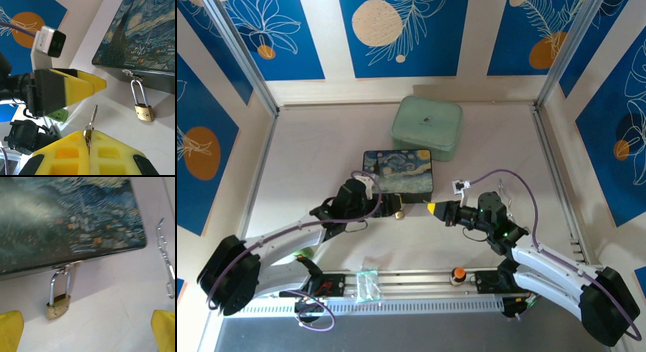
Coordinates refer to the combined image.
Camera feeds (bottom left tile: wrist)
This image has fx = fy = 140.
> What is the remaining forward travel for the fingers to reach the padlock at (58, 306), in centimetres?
5.4
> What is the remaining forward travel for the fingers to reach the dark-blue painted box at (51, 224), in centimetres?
3.6
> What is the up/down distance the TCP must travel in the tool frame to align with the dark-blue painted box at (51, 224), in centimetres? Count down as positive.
-5.3
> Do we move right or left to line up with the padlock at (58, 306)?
left
